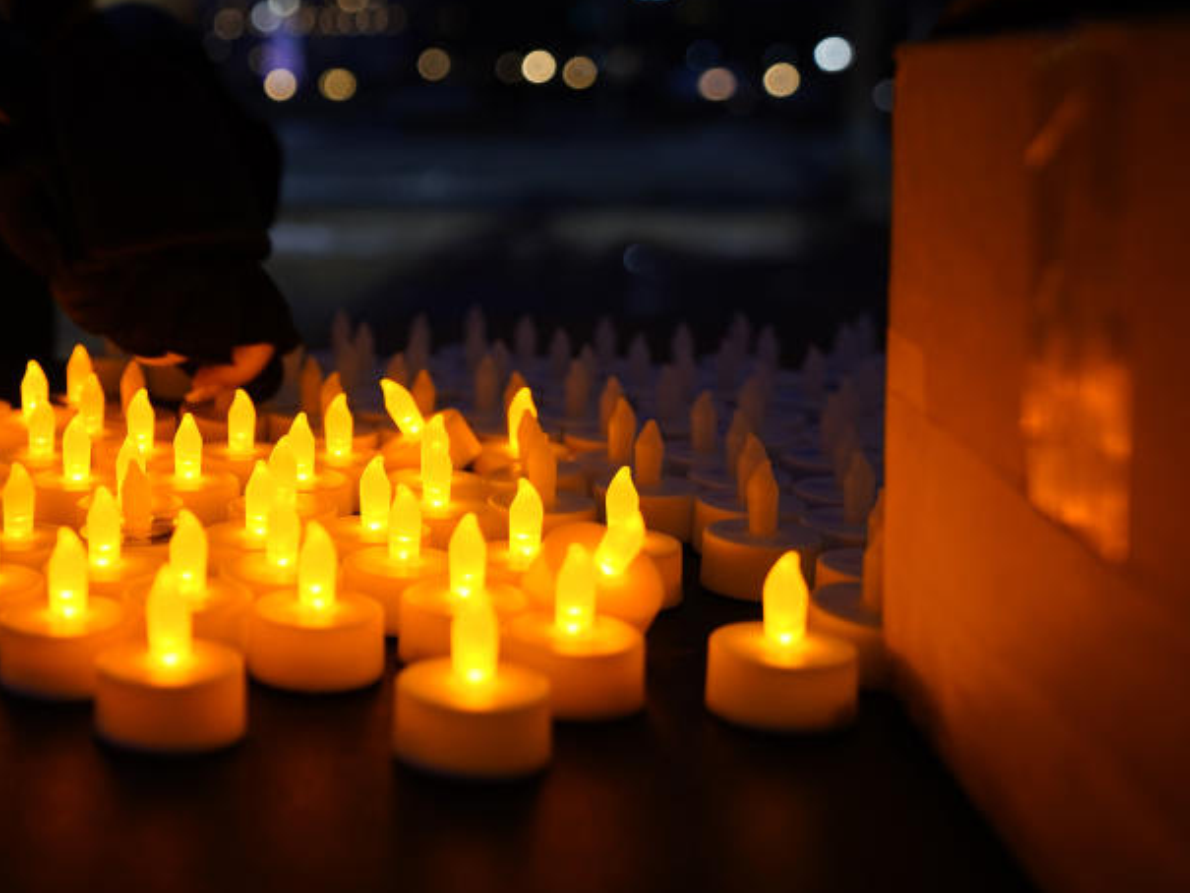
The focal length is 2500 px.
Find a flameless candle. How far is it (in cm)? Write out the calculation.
Position in the image: (781, 663)
Edges: (772, 565), (795, 732)
Span in the image = sqrt((795 - 772)^2 + (732 - 565)^2) = 169 px
Actual span: about 4.3 cm
Distance = focal length * actual span / span in the image = 2500 * 4.3 / 169 = 63.6 cm
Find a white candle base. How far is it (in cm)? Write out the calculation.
Position in the image: (473, 720)
Edges: (396, 713), (551, 730)
Span in the image = sqrt((551 - 396)^2 + (730 - 713)^2) = 156 px
Actual span: about 3.7 cm
Distance = focal length * actual span / span in the image = 2500 * 3.7 / 156 = 59.3 cm
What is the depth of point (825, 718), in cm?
62.7
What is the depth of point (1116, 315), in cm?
51.1
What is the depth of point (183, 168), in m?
0.887
